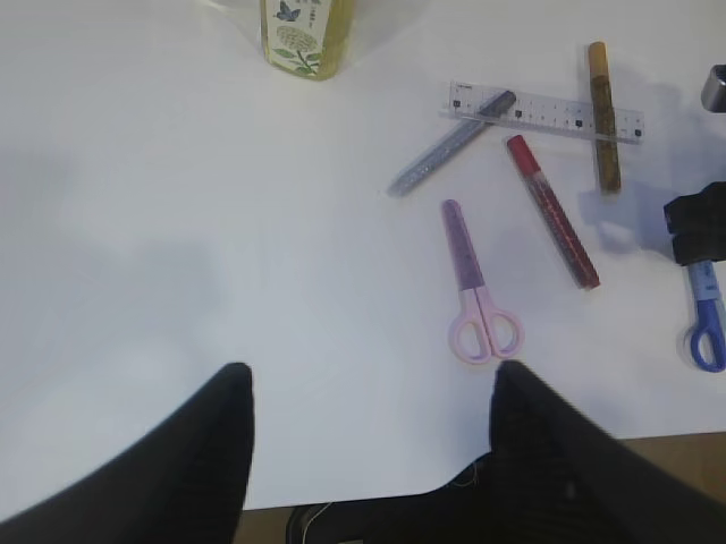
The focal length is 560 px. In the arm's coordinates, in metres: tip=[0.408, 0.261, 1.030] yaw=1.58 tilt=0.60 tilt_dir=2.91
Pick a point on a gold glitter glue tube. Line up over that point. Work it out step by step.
Gold glitter glue tube: at (602, 112)
Where the gripper would land: (303, 381)
Offset right in the picture ≈ 0.231 m
Offset up in the picture ≈ 0.212 m
Picture right, in the arm's axes = (cos(yaw), sin(yaw)) = (cos(1.58), sin(1.58)) = (-0.009, 1.000)
Picture up, in the arm's axes = (-sin(yaw), cos(yaw)) = (-1.000, -0.009)
Move = offset right * picture right + offset up * picture up = 0.231 * (-0.009, 1.000) + 0.212 * (-1.000, -0.009) = (-0.214, 0.229) m
Goal = tip + move = (0.408, 0.261) + (-0.214, 0.229) = (0.194, 0.490) m
Length of the move = sqrt((-0.214)^2 + 0.229^2) = 0.313 m
Lined up to begin with (within 0.02 m)? 0.313 >= 0.02, so no
